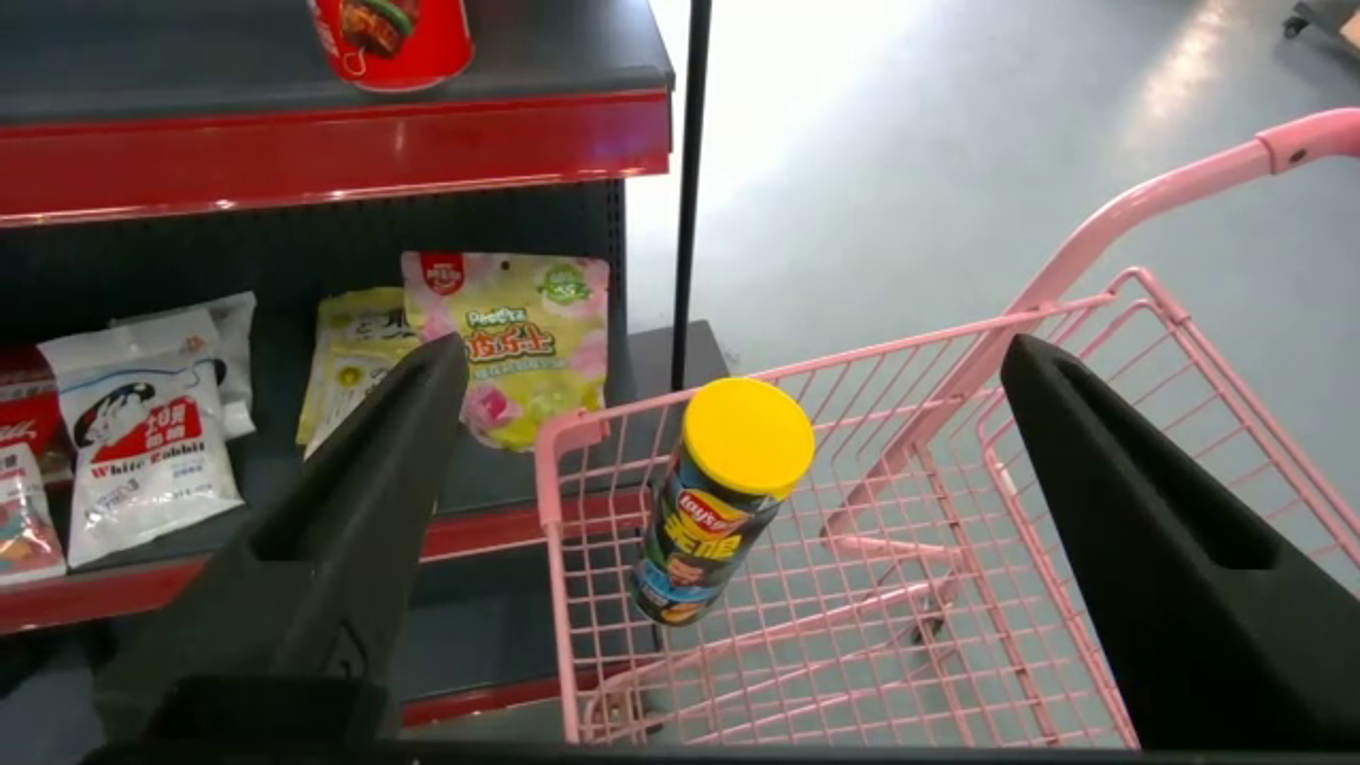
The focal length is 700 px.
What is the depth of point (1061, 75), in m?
2.054
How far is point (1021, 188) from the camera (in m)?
1.763
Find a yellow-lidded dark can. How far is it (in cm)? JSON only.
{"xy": [749, 445], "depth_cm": 34.1}
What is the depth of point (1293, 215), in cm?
171.8
